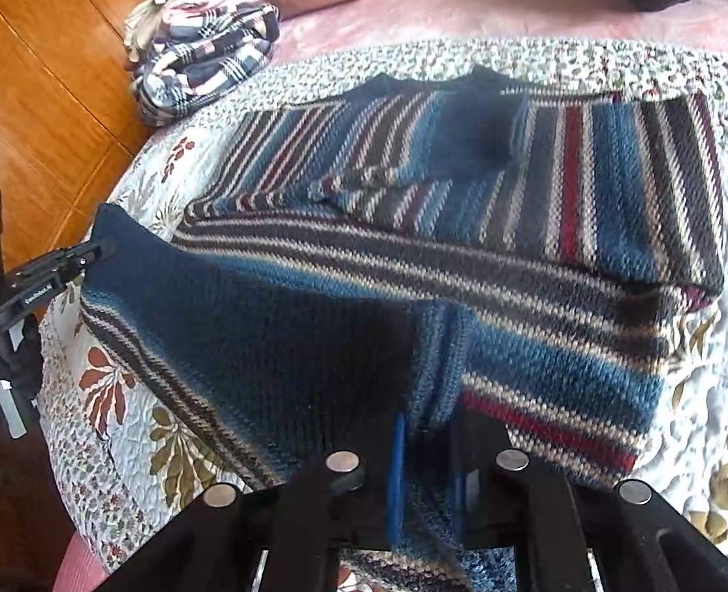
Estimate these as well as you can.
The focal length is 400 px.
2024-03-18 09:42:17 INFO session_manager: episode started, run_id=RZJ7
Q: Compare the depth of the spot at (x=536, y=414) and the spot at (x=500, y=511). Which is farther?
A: the spot at (x=536, y=414)
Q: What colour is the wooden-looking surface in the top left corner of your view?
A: Orange-brown
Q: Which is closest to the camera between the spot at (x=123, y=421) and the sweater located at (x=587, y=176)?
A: the sweater located at (x=587, y=176)
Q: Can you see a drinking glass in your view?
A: No
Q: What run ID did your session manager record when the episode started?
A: RZJ7
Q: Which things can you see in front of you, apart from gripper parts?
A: Striped knit sweater, floral quilt, folded plaid cloth
